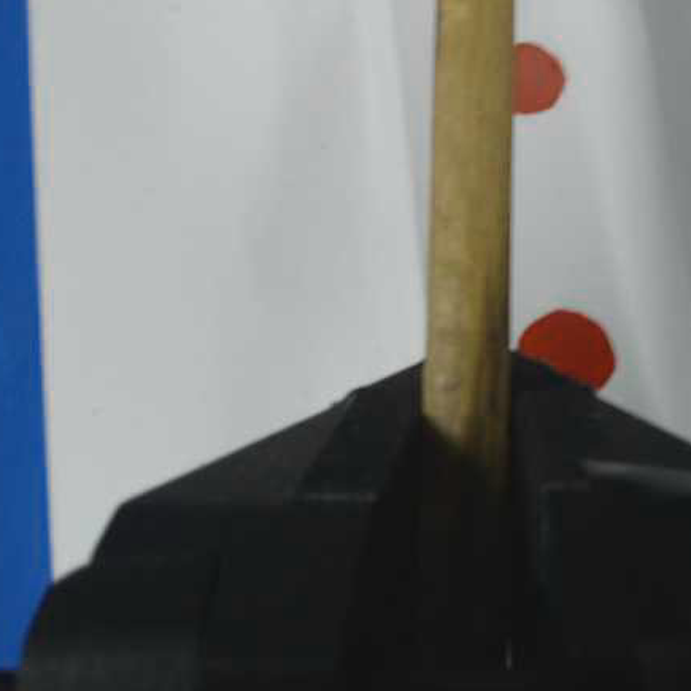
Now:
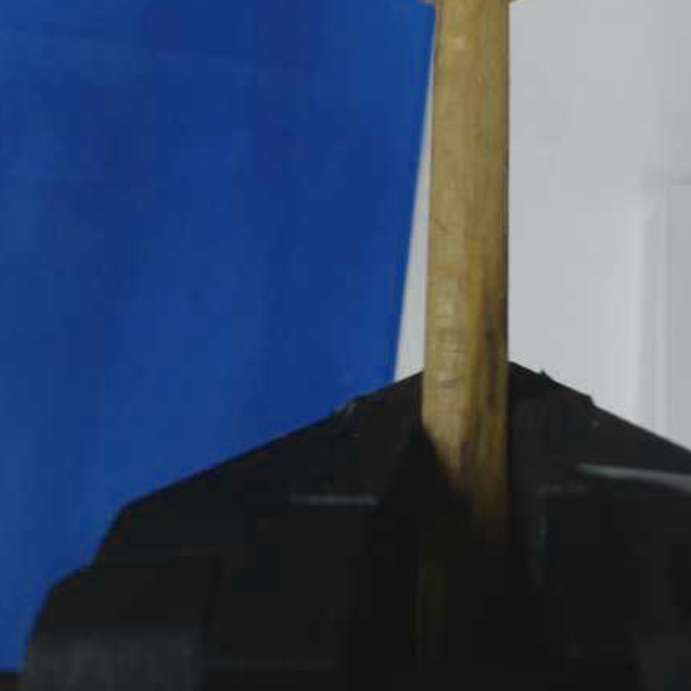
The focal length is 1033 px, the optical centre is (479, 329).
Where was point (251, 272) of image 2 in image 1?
out of view
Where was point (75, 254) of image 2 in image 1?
out of view
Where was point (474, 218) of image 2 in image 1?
moved
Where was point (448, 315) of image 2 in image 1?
moved
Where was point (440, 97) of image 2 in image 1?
moved
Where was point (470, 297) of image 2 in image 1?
moved
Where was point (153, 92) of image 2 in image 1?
out of view
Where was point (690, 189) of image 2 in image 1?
out of view
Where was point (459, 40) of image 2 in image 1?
moved
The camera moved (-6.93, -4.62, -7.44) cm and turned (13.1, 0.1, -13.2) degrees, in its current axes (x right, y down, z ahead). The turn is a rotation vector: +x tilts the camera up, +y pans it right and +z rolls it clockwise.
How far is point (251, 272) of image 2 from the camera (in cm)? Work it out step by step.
Same point in image 1: out of view, so can't triangulate
Estimated depth ≈ 34.5 cm
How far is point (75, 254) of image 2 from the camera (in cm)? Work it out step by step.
Same point in image 1: out of view, so can't triangulate
Estimated depth ≈ 34.5 cm
